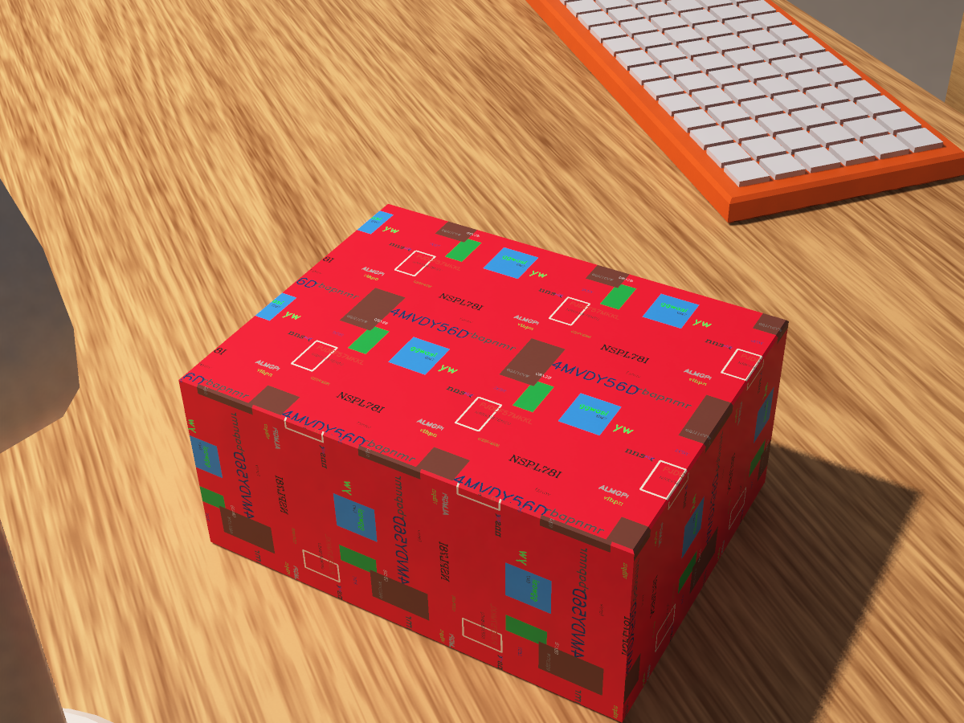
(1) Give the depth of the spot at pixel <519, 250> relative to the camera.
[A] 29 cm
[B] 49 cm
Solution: [B]
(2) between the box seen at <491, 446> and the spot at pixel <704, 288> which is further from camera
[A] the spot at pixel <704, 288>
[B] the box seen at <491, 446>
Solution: [A]
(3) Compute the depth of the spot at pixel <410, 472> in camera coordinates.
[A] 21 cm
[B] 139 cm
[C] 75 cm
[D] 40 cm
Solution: [D]
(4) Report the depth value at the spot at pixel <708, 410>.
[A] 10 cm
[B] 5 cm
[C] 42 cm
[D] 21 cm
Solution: [C]
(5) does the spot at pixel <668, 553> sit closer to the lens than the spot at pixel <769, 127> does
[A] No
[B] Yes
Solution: [B]
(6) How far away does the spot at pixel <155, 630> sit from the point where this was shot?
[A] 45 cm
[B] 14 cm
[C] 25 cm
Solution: [A]
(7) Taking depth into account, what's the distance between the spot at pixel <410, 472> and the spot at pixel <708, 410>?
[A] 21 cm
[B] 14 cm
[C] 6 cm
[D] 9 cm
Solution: [D]
